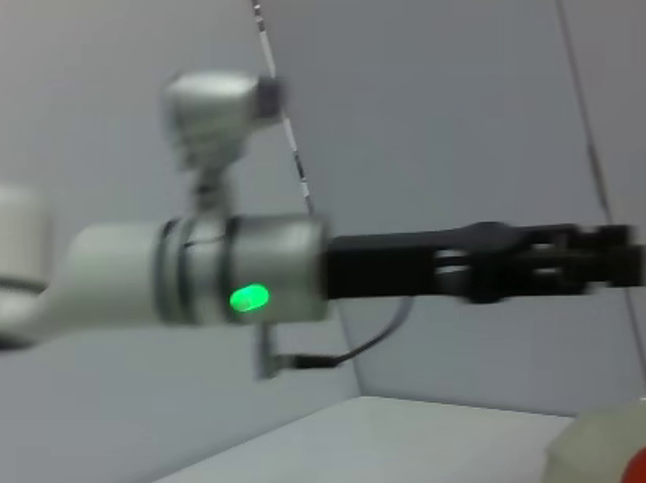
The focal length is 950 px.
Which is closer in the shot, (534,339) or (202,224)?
(202,224)

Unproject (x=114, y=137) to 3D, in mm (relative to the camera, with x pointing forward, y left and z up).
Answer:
(927, 203, 102)

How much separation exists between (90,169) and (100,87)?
0.263 feet

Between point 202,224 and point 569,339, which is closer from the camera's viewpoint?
point 202,224

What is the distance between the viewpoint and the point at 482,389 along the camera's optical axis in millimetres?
873

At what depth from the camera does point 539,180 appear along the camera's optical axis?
2.422 feet

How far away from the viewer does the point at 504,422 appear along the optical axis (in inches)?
32.30

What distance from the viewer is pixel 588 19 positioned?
0.66m

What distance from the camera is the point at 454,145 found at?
2.647 feet

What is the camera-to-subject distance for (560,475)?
539mm

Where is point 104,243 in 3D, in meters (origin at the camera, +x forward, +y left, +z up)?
(0.504, 0.116, -0.001)

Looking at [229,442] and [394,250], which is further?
[229,442]

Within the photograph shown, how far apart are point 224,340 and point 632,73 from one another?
49.7 centimetres

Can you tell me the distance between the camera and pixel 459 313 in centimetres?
86.7

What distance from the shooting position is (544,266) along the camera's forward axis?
0.48 metres

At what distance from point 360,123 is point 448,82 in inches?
5.37

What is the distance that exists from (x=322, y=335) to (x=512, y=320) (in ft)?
0.91

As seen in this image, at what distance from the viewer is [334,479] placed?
0.79 meters

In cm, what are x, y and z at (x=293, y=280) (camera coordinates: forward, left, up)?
(48.7, 1.5, -2.0)

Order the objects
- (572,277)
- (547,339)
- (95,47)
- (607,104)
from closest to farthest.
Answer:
(572,277) < (607,104) < (547,339) < (95,47)

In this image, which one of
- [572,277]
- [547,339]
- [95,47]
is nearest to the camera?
[572,277]

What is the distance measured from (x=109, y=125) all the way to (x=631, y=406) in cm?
56.1

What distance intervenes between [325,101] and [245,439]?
356 mm
